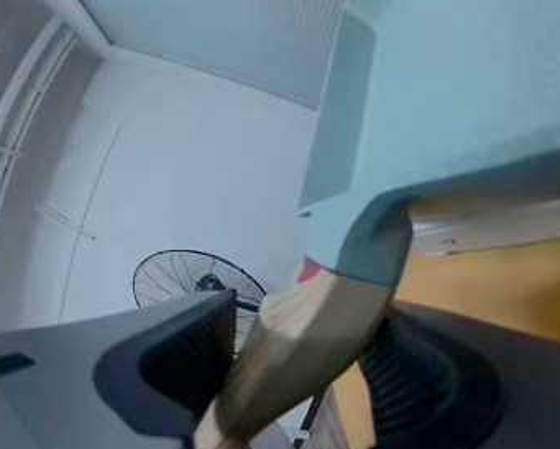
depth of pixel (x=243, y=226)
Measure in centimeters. 154.3cm.
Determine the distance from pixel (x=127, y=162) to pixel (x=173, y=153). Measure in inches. 13.8in.
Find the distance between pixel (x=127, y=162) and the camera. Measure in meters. 1.525m.
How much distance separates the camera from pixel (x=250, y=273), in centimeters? 157.0cm.
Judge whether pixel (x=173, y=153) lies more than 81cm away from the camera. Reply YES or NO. YES.
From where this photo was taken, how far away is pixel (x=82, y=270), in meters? 1.555m.
